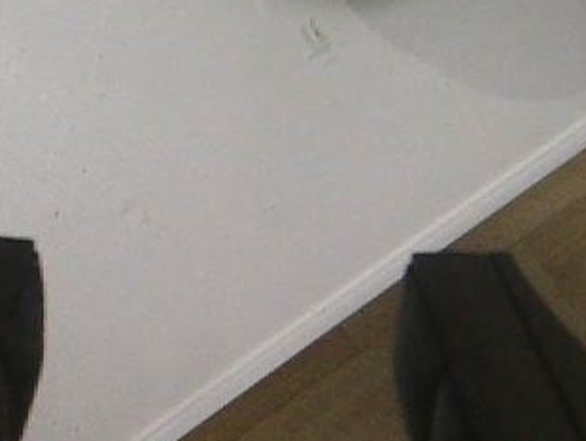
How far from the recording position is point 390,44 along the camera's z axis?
0.390 m

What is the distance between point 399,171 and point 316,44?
6.5cm

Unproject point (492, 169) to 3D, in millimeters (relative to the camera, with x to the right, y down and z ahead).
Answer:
(79, -21, 377)

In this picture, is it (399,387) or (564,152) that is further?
(564,152)

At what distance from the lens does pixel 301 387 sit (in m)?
1.075

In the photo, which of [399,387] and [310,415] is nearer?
[399,387]

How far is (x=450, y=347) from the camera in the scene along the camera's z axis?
97 millimetres

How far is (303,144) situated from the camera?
0.375 meters

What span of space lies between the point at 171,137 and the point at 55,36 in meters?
0.068

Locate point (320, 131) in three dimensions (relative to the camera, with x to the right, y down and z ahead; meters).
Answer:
(0.011, -0.036, 0.377)

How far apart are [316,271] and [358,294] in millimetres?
18

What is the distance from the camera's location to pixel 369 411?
3.519 feet

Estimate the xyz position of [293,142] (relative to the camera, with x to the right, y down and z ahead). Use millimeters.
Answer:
(0, -31, 375)

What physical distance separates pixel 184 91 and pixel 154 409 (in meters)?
0.125

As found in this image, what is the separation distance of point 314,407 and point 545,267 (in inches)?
14.37

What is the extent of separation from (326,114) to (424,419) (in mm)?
283

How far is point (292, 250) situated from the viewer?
0.363 metres

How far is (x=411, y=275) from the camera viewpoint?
10.9 cm

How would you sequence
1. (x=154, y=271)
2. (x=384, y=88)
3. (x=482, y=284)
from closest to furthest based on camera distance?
(x=482, y=284) → (x=154, y=271) → (x=384, y=88)

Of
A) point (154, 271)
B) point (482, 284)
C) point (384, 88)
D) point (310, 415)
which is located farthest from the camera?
point (310, 415)

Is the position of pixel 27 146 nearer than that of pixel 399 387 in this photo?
No

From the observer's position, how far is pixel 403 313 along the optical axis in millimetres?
113

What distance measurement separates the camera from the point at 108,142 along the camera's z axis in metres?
0.371
